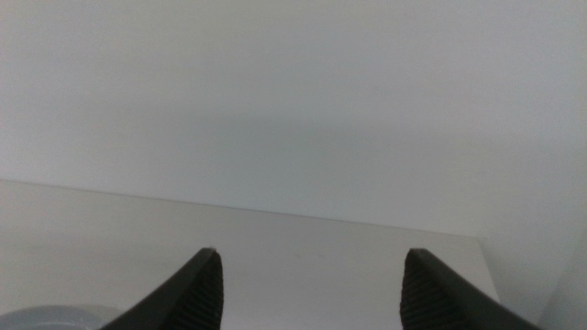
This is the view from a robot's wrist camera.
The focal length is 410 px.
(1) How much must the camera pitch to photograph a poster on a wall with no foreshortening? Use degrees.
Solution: 30°
